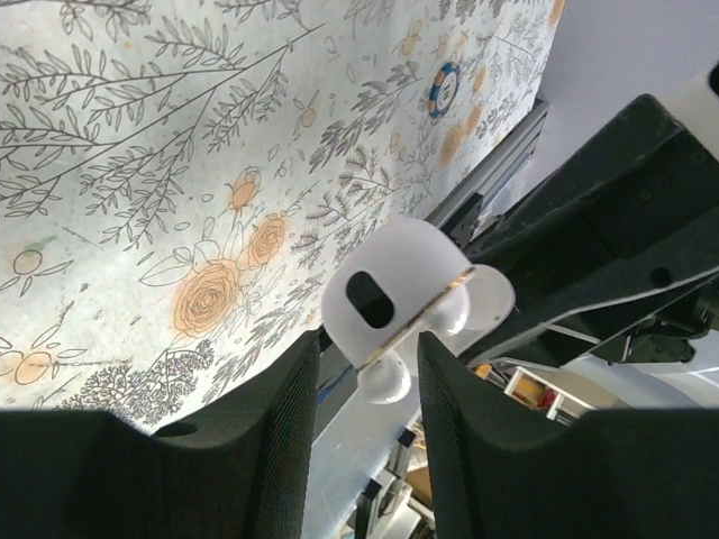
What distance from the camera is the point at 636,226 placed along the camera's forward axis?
197 mm

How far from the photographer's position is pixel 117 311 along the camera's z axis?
0.19m

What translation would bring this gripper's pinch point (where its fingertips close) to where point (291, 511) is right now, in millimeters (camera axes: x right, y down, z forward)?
(-17, 27, -54)

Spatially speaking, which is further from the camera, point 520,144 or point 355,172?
point 520,144

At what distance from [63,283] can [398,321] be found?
0.11 metres

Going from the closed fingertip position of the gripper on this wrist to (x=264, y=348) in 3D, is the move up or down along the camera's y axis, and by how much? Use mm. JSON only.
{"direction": "down", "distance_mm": 29}

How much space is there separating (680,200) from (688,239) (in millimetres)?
25

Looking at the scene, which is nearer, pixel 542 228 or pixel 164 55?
pixel 164 55

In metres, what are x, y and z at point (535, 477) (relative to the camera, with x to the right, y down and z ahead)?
(0.018, 0.021, 0.047)

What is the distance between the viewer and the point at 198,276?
0.22 m

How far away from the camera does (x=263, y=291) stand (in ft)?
0.88

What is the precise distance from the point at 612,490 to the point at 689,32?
2.062 ft

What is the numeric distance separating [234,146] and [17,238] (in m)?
0.09

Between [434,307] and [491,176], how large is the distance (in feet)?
1.51

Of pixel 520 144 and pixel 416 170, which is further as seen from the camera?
pixel 520 144

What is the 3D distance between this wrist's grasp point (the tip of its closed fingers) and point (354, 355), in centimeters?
1.4

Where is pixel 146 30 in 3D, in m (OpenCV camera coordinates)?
(-0.064, -0.072, 0.147)

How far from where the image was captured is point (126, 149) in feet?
0.53

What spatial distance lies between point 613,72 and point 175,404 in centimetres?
59.3

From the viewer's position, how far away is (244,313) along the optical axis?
0.861 ft

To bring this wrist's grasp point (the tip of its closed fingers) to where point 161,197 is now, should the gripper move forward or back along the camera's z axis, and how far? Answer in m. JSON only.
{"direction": "forward", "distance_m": 0.032}

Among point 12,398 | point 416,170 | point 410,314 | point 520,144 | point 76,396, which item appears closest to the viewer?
point 410,314

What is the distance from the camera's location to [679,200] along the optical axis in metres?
0.19

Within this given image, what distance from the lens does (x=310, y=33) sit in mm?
207

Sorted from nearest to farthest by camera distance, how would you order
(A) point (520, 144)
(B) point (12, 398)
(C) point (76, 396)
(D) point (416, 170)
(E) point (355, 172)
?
(B) point (12, 398), (C) point (76, 396), (E) point (355, 172), (D) point (416, 170), (A) point (520, 144)

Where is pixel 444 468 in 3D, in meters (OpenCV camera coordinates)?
(0.016, 0.037, 0.089)

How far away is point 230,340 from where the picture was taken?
264 millimetres
